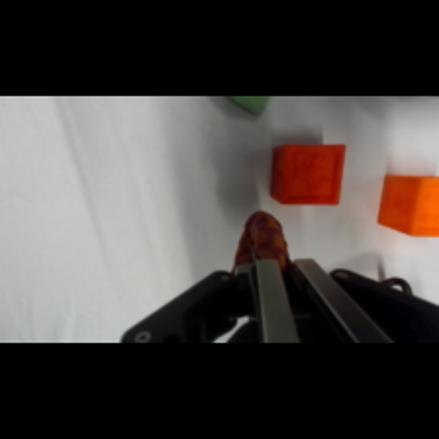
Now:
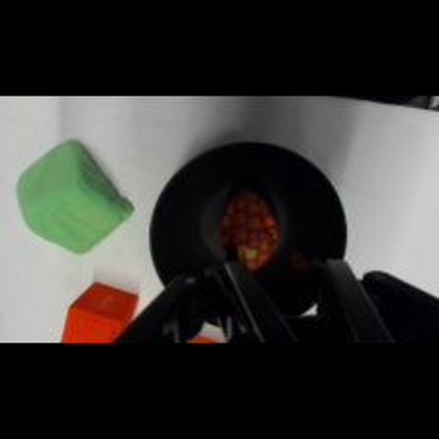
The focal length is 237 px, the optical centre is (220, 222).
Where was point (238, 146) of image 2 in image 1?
out of view
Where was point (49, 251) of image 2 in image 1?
[220, 128]
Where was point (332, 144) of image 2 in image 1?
out of view
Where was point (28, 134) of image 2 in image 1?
out of view
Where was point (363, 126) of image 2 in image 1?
out of view
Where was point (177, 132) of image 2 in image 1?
out of view
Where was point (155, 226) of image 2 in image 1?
out of view
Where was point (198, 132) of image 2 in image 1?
out of view
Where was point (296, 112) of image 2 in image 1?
out of view
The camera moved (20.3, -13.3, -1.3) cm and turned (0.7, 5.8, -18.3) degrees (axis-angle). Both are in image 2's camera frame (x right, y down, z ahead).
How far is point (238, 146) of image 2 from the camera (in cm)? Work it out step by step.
In image 1: out of view, so can't triangulate
Depth ≈ 19.3 cm
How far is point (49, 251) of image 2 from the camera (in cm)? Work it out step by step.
In image 1: (220, 128)
Lens distortion: small
Corrected for the turn = (220, 128) rotated by (-0.7, -5.8, 18.3) degrees = (225, 132)
Shift in x = 225 - 49 = 176 px
Pixels from centre = 225 - 220 = 5 px
Depth = (focal length * move right - pixels from centre * move ahead) / shift = (237 * 20.3 - 5 * (-1.3)) / 176 = (4811.1 - (-6.5)) / 176 = 4817.6 / 176 = 27.4 cm
